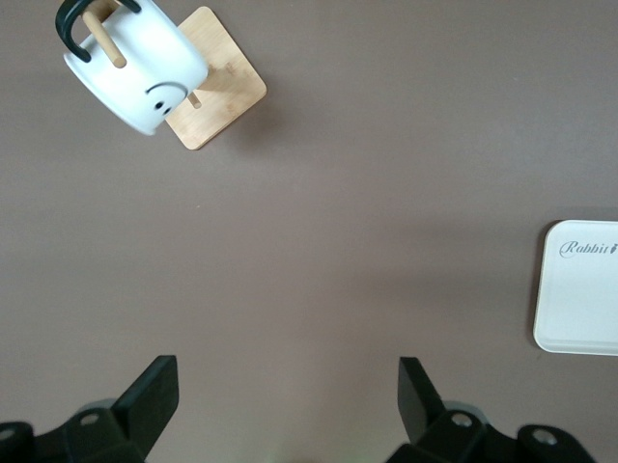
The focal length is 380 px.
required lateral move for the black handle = left
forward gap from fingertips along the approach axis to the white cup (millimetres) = 174
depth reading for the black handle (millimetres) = 278
